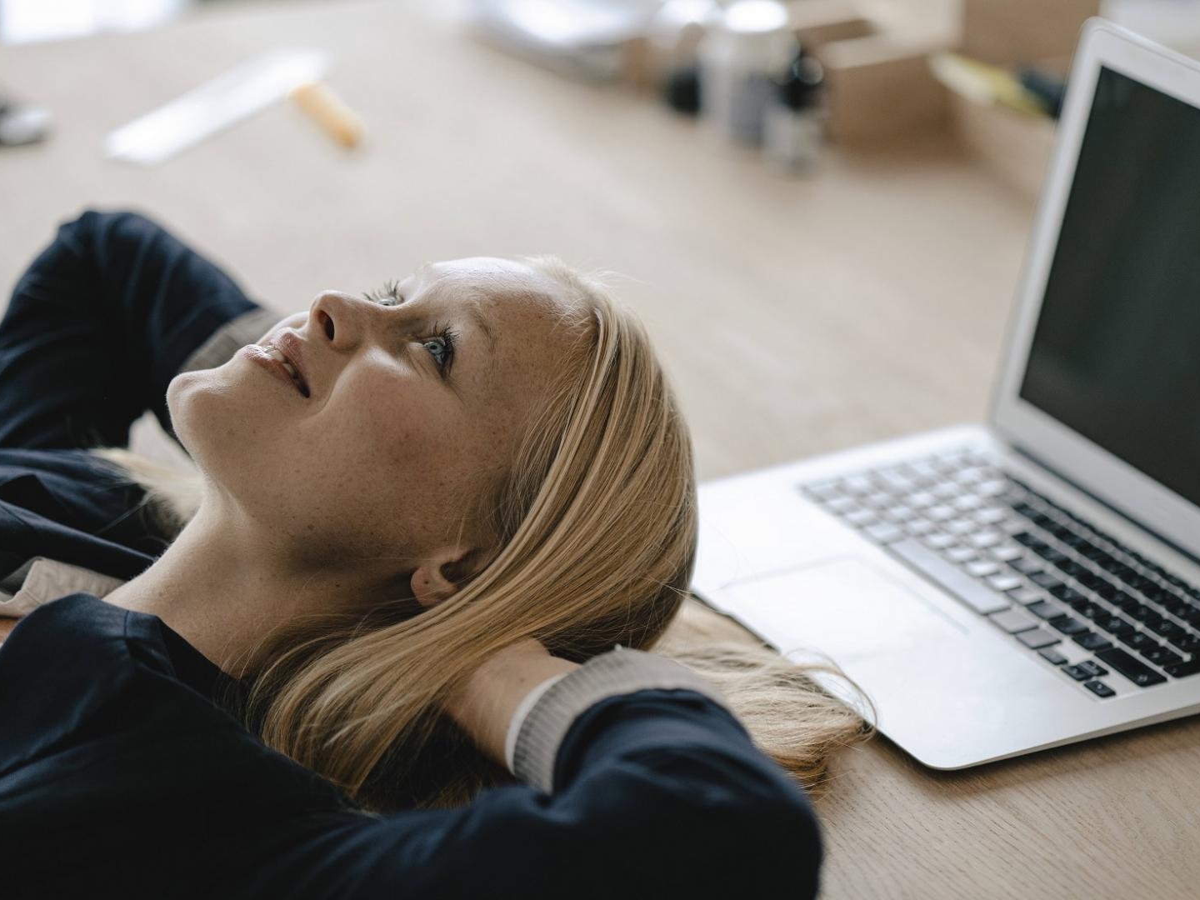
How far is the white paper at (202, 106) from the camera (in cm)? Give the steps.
Opposite edges: (110, 158), (323, 52)
True size ≈ 30.8 cm
Size in the image = √((323 - 110)² + (158 - 52)²) = 238 px
Focal length ≈ 1510 px
Depth = focal length · true size / size in the image = 1510 · 30.8 / 238 = 195.4 cm
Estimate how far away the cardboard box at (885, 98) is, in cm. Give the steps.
Opposite edges: (824, 93), (948, 93)
True size ≈ 15.6 cm
Size in the image = 948 - 824 = 124 px
Depth = focal length · true size / size in the image = 1510 · 15.6 / 124 = 190.0 cm
